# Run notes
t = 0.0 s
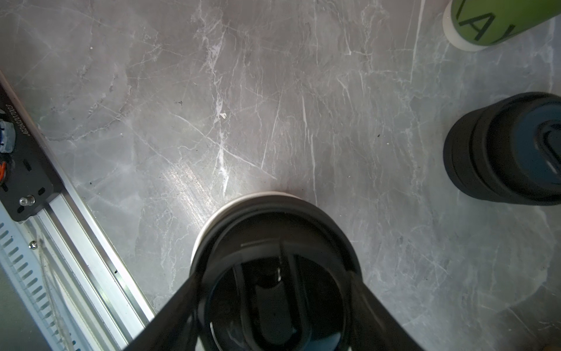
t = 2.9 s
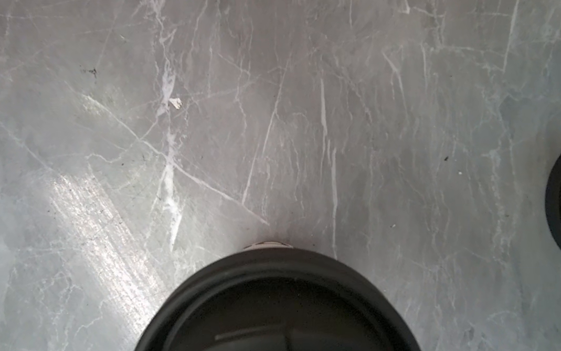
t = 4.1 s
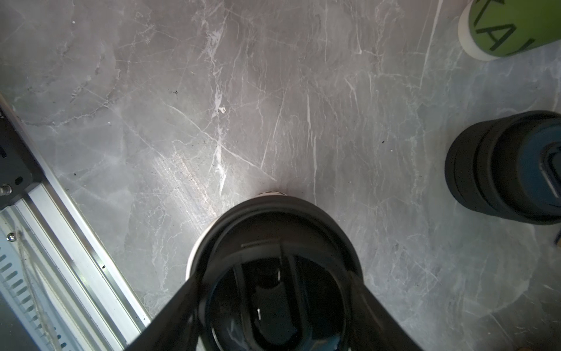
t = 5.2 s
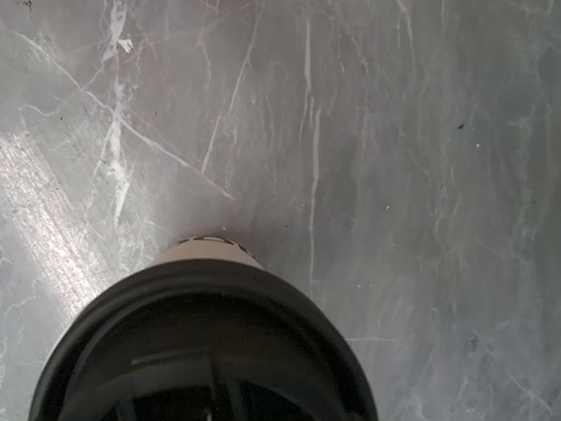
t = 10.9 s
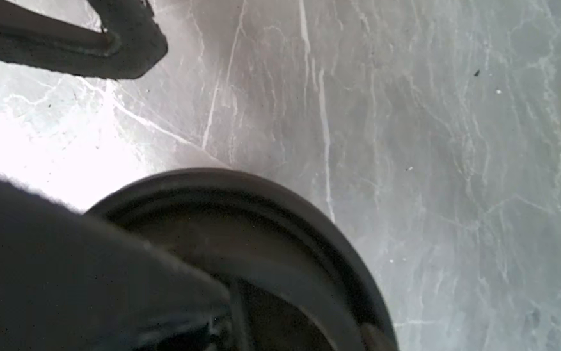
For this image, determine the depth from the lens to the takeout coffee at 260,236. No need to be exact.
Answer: The estimated depth of the takeout coffee at 260,236 from the camera is 0.09 metres.
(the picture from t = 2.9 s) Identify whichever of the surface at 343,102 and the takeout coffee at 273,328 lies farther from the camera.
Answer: In terms of distance to the camera, between the surface at 343,102 and the takeout coffee at 273,328 the larger belongs to the surface at 343,102.
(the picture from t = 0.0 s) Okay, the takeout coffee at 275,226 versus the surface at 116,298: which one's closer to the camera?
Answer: Between the takeout coffee at 275,226 and the surface at 116,298, the one more in the foreground is the takeout coffee at 275,226.
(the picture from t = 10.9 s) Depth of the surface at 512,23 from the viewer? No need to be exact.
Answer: Relative to the camera, the surface at 512,23 sits at a depth of 0.22 metres.
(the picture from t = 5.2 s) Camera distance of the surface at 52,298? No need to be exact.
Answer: The distance from the camera to the surface at 52,298 comes out to 0.20 metres.
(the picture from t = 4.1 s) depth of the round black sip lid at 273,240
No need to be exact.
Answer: The round black sip lid at 273,240 appears at a camera distance of 0.08 metres.
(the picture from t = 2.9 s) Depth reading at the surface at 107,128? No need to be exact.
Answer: In camera coordinates, the surface at 107,128 has a depth of 0.22 metres.
